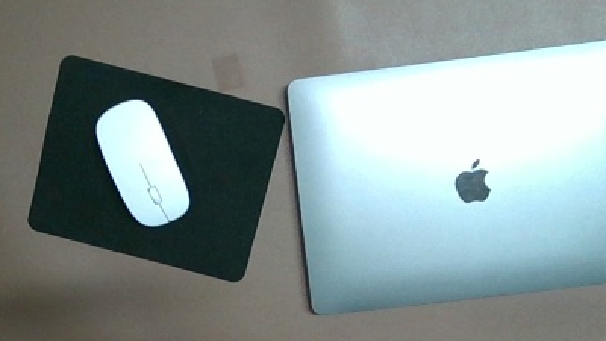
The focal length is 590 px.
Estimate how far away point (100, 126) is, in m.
0.508
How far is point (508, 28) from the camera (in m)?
0.499
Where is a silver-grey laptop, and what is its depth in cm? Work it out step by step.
Position in the image: (477, 176)
Endpoints: (462, 60), (488, 295)
Apparent span = √((488 - 462)² + (295 - 60)²) = 236 px
Physical span ≈ 20.7 cm
Distance from the camera = focal length · physical span / apparent span = 590 · 20.7 / 236 = 51.8 cm
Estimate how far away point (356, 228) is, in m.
0.523
